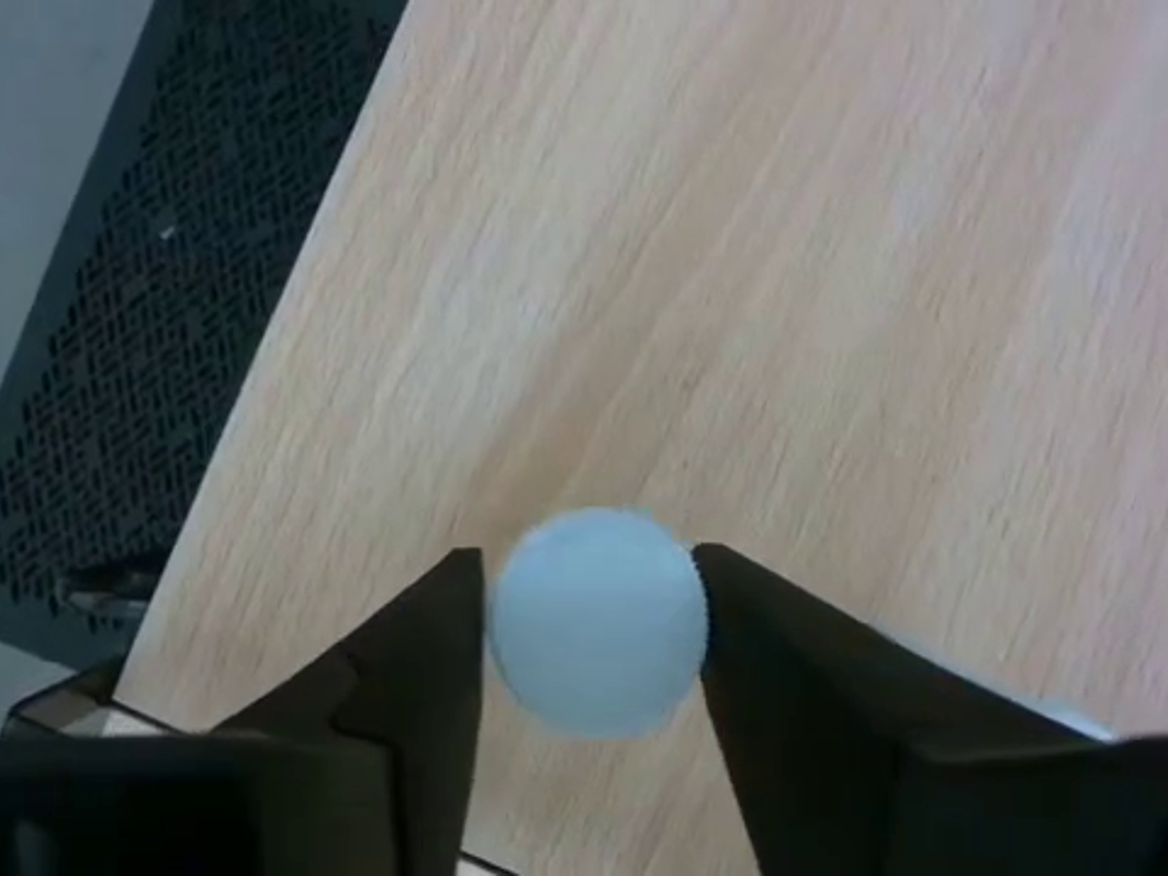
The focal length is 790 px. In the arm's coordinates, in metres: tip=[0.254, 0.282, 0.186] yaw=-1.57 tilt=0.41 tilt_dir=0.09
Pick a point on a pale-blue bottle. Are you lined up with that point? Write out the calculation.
Pale-blue bottle: pixel (602, 619)
Where the gripper would land: (586, 585)
Error right in the picture ≈ 0.000 m
Error up in the picture ≈ -0.002 m
Picture right, in the arm's axes = (cos(yaw), sin(yaw)) = (cos(-1.57), sin(-1.57)) = (0.001, -1.000)
Picture up, in the arm's axes = (-sin(yaw), cos(yaw)) = (1.000, 0.001)
Move = error right × picture right + error up × picture up = 0.000 × (0.001, -1.000) + (-0.002) × (1.000, 0.001) = (-0.002, 0.000) m
New position = tip + move = (0.254, 0.282) + (-0.002, 0.000) = (0.252, 0.282) m
Length of the move = √((-0.002)² + 0.000²) = 0.002 m
Lined up (within 0.02 m)? 0.002 < 0.02, so yes
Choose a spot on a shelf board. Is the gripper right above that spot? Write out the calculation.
Shelf board: pixel (799, 293)
Where the gripper would land: (586, 585)
Error right in the picture ≈ 0.043 m
Error up in the picture ≈ 0.051 m
Picture right, in the arm's axes = (cos(yaw), sin(yaw)) = (cos(-1.57), sin(-1.57)) = (0.001, -1.000)
Picture up, in the arm's axes = (-sin(yaw), cos(yaw)) = (1.000, 0.001)
Move = error right × picture right + error up × picture up = 0.043 × (0.001, -1.000) + 0.051 × (1.000, 0.001) = (0.051, -0.043) m
New position = tip + move = (0.254, 0.282) + (0.051, -0.043) = (0.305, 0.239) m
Length of the move = √(0.051² + (-0.043)²) = 0.067 m
Lined up (within 0.02 m)? 0.067 ≥ 0.02, so no
